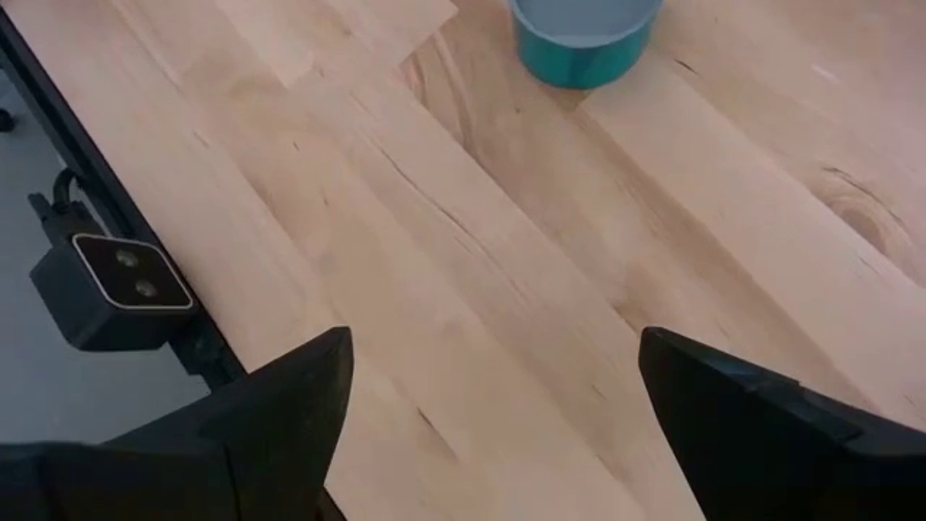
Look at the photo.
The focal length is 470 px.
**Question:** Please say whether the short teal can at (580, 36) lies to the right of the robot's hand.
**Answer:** yes

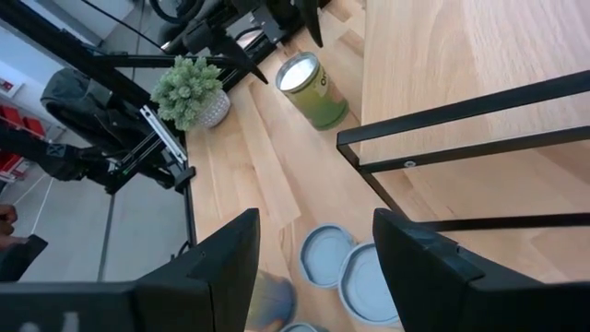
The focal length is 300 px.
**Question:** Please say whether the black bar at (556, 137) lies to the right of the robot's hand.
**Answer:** yes

